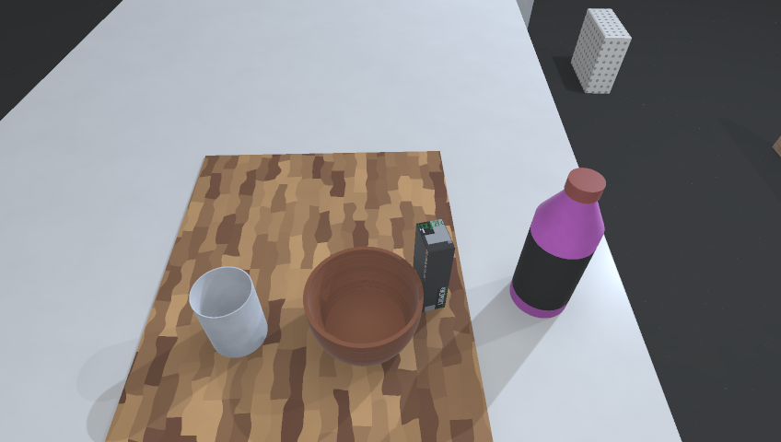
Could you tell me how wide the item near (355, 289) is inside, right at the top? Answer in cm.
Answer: 10.2 cm.
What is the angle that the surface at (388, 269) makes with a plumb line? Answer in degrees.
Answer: 6 degrees.
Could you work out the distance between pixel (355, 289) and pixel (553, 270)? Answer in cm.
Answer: 20.0 cm.
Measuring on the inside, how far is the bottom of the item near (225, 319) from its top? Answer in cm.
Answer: 6.9 cm.
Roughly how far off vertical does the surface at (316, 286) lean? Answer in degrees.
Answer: 4 degrees.
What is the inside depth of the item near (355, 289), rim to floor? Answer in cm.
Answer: 5.7 cm.
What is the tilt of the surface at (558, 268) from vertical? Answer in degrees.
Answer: 0 degrees.
